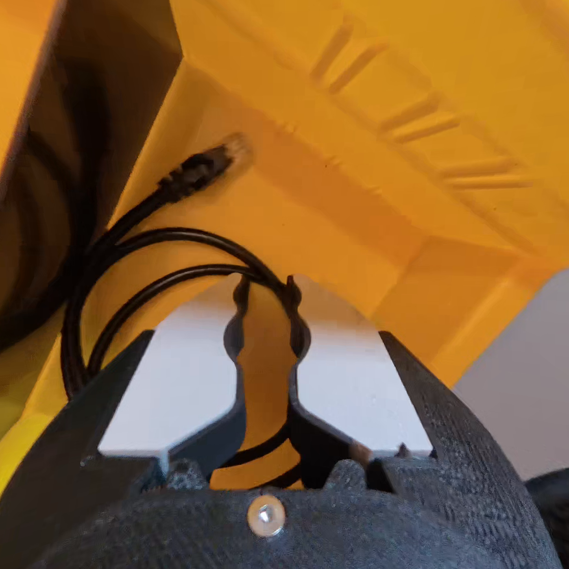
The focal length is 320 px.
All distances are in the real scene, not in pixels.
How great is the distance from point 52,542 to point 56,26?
0.285 ft

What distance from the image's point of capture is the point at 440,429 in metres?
0.07

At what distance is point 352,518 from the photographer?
0.159 feet

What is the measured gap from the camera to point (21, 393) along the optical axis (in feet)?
0.45

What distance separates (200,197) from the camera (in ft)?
0.45

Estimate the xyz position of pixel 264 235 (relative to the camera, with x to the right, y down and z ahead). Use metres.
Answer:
(-0.010, -0.021, 0.147)

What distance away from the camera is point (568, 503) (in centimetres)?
20.8

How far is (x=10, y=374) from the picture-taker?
113 mm

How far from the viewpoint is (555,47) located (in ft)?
0.16

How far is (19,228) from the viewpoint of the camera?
7.6cm

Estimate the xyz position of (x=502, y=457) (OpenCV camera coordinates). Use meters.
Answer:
(0.043, 0.034, 0.063)

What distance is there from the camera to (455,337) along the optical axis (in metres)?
0.12

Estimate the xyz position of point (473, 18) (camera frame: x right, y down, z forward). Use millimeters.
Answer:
(28, -40, 52)
